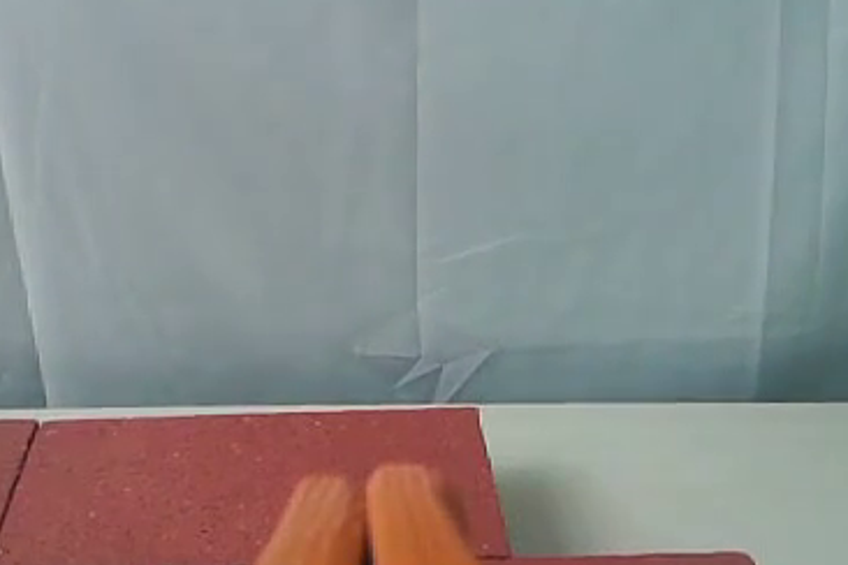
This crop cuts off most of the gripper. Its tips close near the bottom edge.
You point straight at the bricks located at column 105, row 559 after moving 11.8 centimeters left and 23.8 centimeters down.
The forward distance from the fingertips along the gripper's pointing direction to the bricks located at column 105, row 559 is 33.8 centimeters.
